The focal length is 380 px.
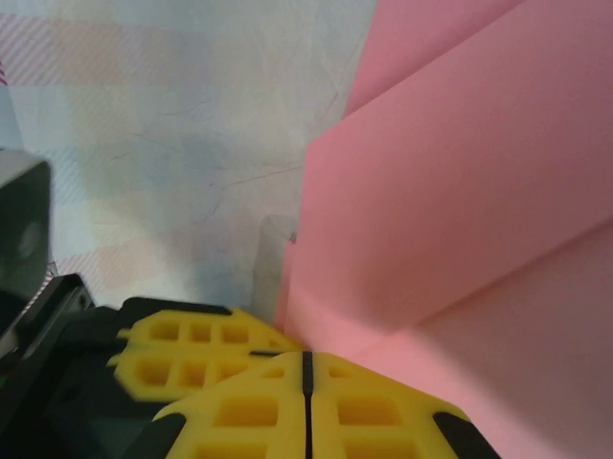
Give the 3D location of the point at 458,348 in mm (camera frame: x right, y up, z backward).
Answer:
(39, -29, -93)

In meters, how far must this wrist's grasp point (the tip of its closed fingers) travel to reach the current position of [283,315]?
0.054

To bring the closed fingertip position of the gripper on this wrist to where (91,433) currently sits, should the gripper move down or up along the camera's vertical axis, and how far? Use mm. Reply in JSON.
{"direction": "down", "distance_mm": 19}

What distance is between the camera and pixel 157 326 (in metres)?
0.132

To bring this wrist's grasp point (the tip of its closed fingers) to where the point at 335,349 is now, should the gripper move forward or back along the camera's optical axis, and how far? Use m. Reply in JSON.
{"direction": "forward", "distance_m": 0.035}

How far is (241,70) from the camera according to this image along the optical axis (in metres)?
0.126

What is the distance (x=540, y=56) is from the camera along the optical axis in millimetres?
66

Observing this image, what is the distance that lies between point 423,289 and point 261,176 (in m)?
0.068

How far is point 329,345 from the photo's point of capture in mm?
130

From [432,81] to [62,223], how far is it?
467mm

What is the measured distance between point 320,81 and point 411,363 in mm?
83

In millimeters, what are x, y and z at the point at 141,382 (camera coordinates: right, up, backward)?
(-47, -44, -109)

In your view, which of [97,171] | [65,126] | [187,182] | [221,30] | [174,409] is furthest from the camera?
[65,126]

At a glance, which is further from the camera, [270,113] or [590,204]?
[270,113]

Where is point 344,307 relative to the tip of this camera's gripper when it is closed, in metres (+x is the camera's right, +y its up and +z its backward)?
(0.012, 0.011, -0.027)

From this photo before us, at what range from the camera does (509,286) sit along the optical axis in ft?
0.262

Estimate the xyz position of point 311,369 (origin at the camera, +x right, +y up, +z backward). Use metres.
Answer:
(0.002, -0.029, -0.079)

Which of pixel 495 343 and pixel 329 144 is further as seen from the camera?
pixel 329 144

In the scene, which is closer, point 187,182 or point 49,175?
point 49,175

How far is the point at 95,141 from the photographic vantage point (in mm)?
262

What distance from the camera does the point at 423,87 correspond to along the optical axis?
3.25 inches

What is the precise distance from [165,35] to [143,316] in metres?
0.116

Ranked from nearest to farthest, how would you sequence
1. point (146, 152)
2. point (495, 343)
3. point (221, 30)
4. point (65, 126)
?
1. point (495, 343)
2. point (221, 30)
3. point (146, 152)
4. point (65, 126)

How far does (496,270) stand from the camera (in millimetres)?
81

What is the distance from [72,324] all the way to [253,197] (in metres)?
0.075

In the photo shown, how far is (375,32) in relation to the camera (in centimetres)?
8.7
